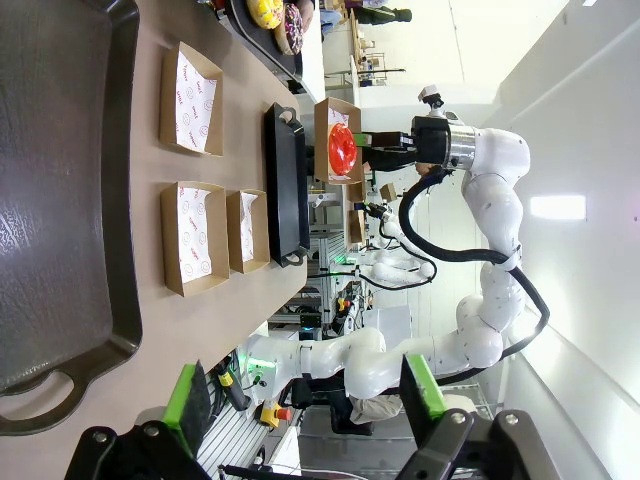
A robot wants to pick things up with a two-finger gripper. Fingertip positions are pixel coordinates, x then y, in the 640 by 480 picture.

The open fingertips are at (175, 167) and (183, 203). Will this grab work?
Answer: Yes

